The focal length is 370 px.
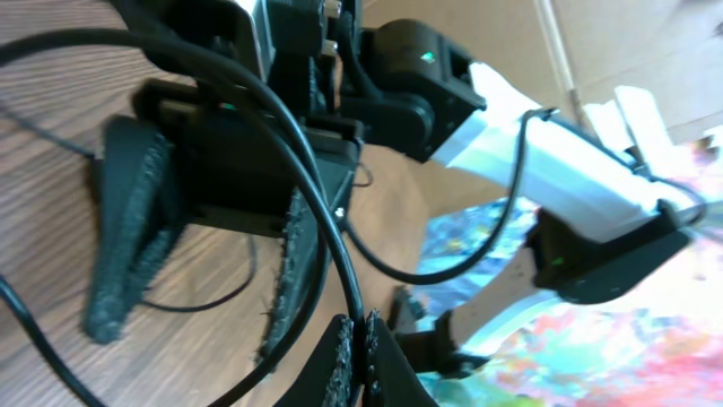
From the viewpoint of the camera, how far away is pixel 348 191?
152 mm

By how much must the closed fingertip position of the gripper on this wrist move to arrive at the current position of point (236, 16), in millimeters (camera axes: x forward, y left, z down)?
(14, 37, -90)

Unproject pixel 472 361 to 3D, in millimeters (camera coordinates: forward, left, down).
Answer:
(517, -156, 221)

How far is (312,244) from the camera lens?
0.440ft

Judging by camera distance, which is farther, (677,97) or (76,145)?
(677,97)

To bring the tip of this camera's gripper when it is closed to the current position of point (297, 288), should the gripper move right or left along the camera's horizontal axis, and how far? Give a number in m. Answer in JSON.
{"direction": "left", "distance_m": 0.022}

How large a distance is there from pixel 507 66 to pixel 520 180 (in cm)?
75.2

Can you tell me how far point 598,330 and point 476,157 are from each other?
43.73 inches

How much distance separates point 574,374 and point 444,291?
479 mm

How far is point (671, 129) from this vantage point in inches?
33.73

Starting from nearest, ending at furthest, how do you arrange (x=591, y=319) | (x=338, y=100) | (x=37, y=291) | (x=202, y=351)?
(x=338, y=100), (x=37, y=291), (x=202, y=351), (x=591, y=319)

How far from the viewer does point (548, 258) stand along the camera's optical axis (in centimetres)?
35.7

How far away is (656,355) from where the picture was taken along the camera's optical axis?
1038mm

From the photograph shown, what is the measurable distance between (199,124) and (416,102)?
112 mm

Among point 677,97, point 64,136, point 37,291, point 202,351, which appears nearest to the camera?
point 37,291

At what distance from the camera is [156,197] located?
14.4cm

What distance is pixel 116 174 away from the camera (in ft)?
0.434

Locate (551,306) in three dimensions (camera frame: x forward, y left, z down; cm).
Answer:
(40.0, -20.7, 11.2)

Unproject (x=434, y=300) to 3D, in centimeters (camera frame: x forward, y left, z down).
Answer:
(127.6, -25.0, 33.3)

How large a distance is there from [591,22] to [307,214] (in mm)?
940

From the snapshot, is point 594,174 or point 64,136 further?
point 64,136

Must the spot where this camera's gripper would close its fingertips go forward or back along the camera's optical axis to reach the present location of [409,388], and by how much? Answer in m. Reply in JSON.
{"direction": "back", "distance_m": 0.036}

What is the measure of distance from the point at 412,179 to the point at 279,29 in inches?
37.01

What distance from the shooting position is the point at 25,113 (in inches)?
10.51

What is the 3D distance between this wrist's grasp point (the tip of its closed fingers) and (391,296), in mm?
631

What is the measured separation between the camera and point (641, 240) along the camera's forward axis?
0.288m

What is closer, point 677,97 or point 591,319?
point 677,97
